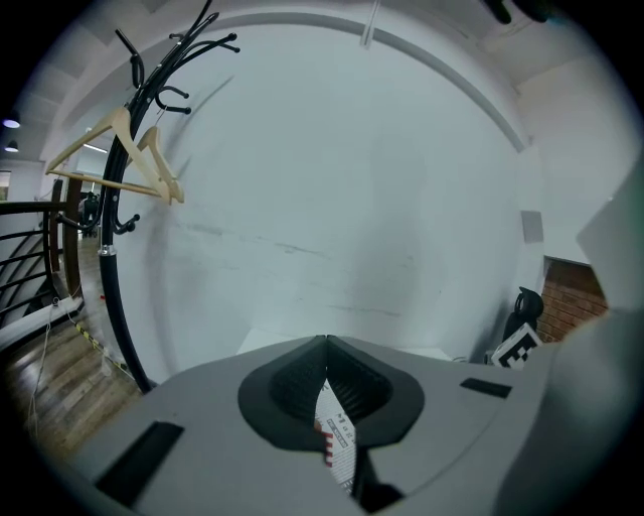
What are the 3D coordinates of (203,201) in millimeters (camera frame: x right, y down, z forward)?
(-367, -178, 373)

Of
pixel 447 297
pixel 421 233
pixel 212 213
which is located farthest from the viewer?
pixel 447 297

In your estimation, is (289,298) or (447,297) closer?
(289,298)

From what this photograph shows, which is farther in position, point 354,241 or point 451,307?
point 451,307

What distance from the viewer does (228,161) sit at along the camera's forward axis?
364 millimetres

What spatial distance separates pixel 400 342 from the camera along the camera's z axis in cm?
52.0

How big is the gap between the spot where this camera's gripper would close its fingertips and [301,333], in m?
0.411

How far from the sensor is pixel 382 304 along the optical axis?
1.585 ft

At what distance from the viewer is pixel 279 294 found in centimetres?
44.1

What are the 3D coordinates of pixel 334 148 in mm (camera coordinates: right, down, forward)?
(29, -330, 392)

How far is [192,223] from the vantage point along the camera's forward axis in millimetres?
379

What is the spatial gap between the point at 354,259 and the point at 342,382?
383 millimetres

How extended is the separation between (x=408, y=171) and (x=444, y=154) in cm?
21.9

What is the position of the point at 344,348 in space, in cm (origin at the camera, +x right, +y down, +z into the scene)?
(1.2, 5.5, 8.7)

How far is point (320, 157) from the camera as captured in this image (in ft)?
1.288

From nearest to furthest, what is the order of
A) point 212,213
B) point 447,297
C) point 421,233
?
1. point 212,213
2. point 421,233
3. point 447,297

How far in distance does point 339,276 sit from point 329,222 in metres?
0.163

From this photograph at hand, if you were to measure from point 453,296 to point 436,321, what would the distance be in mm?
131

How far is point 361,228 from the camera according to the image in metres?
0.437

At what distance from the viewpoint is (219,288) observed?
0.419m

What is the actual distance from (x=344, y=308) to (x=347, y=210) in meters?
0.304

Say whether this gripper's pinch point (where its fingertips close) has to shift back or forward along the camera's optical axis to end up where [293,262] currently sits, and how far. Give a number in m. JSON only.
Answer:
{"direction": "forward", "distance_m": 0.321}

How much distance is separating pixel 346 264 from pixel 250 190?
354mm

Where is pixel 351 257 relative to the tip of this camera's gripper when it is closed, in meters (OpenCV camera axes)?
(0.072, -0.060, 0.337)

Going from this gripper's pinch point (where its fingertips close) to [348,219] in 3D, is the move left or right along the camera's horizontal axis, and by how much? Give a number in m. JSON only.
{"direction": "right", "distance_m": 0.061}

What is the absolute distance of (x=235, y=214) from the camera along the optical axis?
393 mm

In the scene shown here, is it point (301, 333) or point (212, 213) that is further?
point (301, 333)
